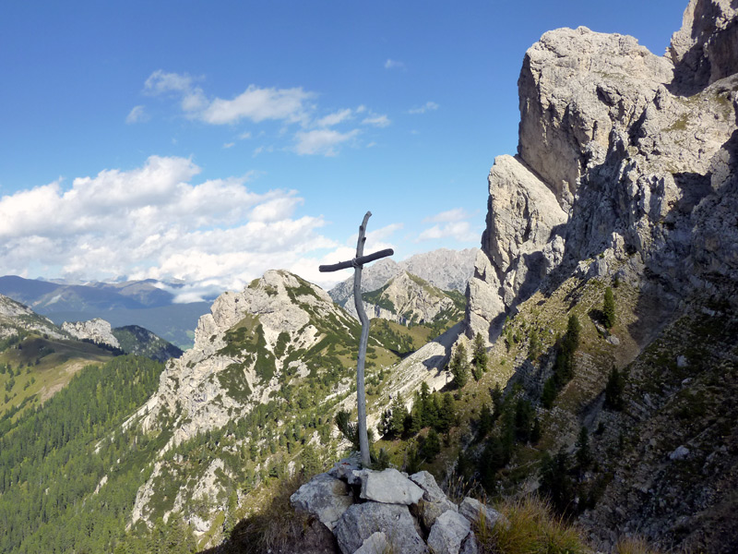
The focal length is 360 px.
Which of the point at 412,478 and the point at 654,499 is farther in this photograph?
the point at 654,499

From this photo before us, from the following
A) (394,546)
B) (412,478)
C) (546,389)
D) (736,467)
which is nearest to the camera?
(394,546)

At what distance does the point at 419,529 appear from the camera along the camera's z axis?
1171 centimetres

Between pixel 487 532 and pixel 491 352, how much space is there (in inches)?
2472

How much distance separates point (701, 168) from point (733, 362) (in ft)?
136

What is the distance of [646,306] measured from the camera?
52750mm

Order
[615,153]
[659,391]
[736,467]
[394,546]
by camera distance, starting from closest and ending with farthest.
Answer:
[394,546], [736,467], [659,391], [615,153]

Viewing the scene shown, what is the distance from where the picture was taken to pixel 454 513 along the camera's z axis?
11.5m

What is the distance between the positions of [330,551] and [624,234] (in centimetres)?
6784

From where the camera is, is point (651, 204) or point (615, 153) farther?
point (615, 153)

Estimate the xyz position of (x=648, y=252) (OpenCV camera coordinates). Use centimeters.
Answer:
(4321, -379, 5562)

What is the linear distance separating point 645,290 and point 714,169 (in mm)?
19126

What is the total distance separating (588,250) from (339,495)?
76.3 metres

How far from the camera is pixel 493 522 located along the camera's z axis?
37.4 feet

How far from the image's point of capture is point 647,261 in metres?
55.4

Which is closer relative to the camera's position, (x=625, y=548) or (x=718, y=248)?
(x=625, y=548)

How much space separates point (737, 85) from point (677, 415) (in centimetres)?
7312

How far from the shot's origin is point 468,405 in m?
62.8

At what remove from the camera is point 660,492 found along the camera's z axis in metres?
28.2

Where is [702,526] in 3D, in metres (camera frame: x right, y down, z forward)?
(19.70, 14.74, 21.22)

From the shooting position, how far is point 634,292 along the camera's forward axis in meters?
54.7

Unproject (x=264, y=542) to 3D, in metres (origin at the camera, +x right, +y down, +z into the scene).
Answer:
(-3.51, 8.88, 12.03)

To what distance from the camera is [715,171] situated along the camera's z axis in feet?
166
